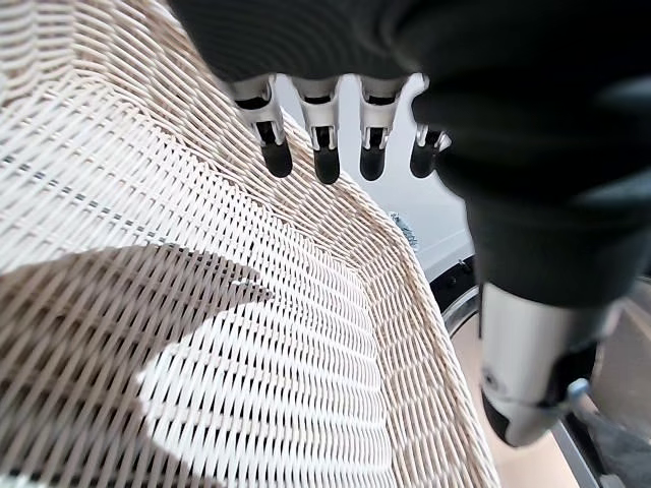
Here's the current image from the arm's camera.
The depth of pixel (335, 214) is 30.5 centimeters.
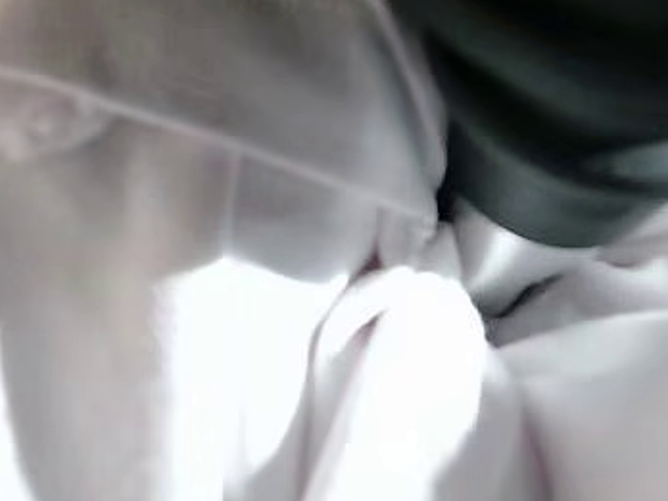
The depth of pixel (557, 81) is 6.9 centimeters.
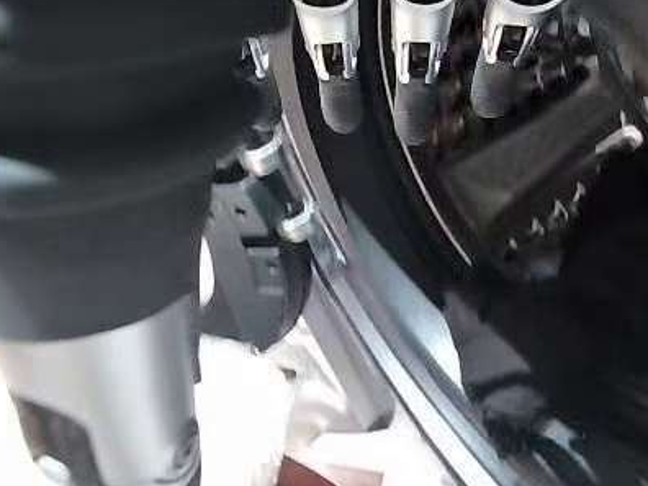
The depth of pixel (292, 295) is 39.0 centimeters.
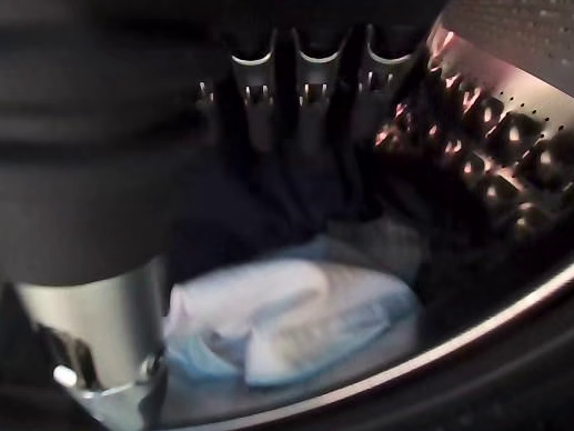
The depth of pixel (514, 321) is 11.0 centimeters.
